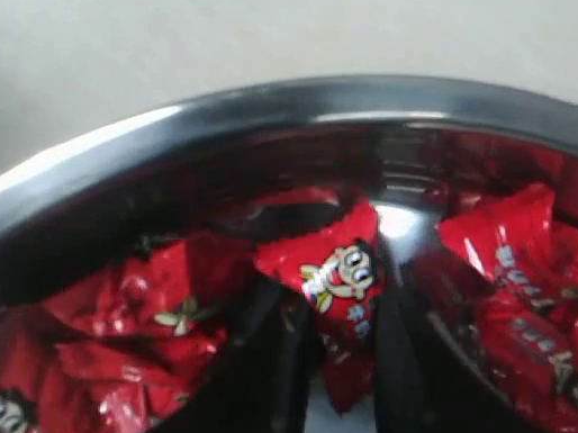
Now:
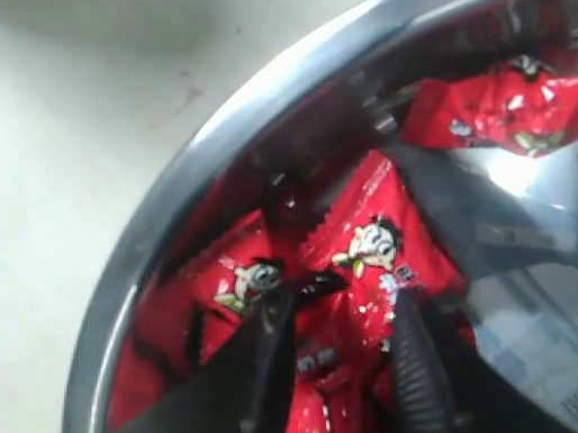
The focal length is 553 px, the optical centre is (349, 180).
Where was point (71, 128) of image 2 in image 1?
out of view
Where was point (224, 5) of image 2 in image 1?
out of view
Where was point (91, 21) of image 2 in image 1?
out of view
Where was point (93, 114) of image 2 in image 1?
out of view
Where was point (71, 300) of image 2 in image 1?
out of view
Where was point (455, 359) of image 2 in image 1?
on the gripper
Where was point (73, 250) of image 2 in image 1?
out of view
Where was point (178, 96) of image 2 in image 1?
out of view
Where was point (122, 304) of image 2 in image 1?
out of view
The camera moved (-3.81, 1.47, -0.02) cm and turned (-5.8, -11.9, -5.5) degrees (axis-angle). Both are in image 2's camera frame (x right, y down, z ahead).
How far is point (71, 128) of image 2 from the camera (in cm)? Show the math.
Match in image 1: out of view, so can't triangulate
Depth by eye ≈ 13.7 cm
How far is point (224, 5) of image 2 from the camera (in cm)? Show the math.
Match in image 1: out of view, so can't triangulate
Depth by eye ≈ 12.8 cm
